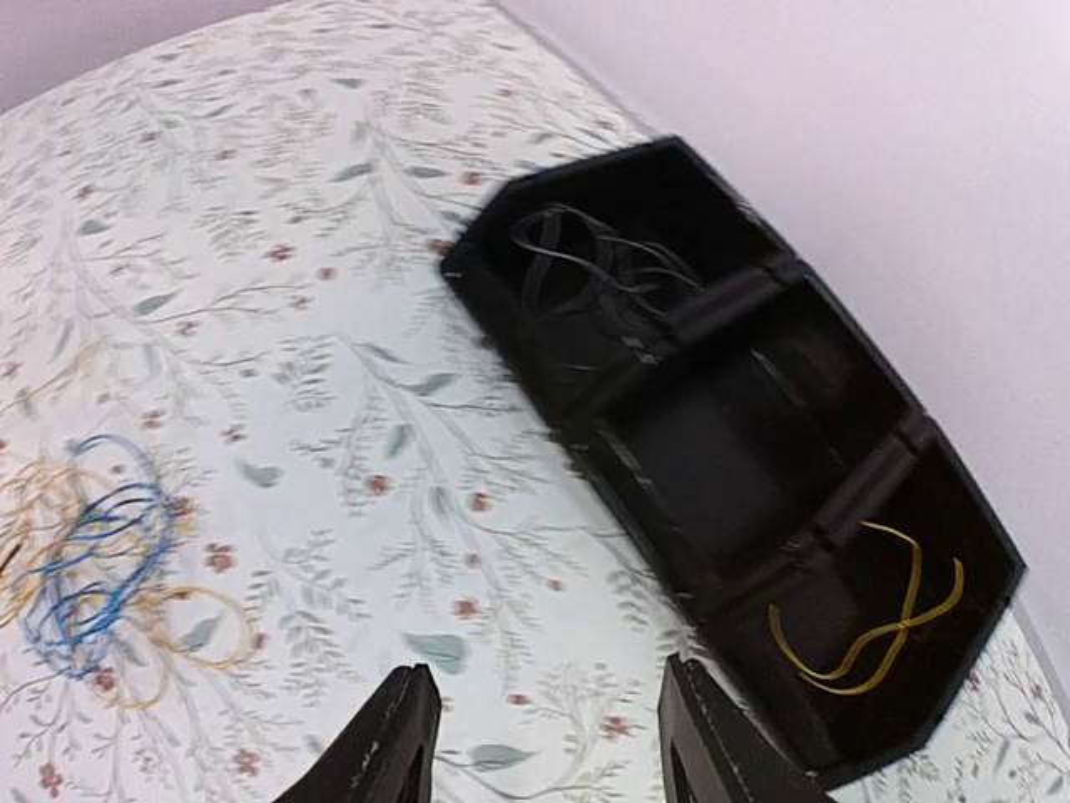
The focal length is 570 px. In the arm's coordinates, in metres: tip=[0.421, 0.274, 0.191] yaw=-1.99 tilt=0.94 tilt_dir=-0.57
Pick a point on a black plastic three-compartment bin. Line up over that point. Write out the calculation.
Black plastic three-compartment bin: pixel (756, 444)
Where the gripper would land: (472, 681)
Error right in the picture ≈ 0.171 m
Error up in the picture ≈ 0.131 m
Picture right, in the arm's axes = (cos(yaw), sin(yaw)) = (cos(-1.99), sin(-1.99)) = (-0.407, -0.913)
Picture up, in the arm's axes = (-sin(yaw), cos(yaw)) = (0.913, -0.407)
Move = error right × picture right + error up × picture up = 0.171 × (-0.407, -0.913) + 0.131 × (0.913, -0.407) = (0.050, -0.209) m
New position = tip + move = (0.421, 0.274) + (0.050, -0.209) = (0.471, 0.065) m
Distance to move = √(0.050² + (-0.209)²) = 0.215 m
Lined up before the move (within 0.02 m)? 0.215 ≥ 0.02, so no
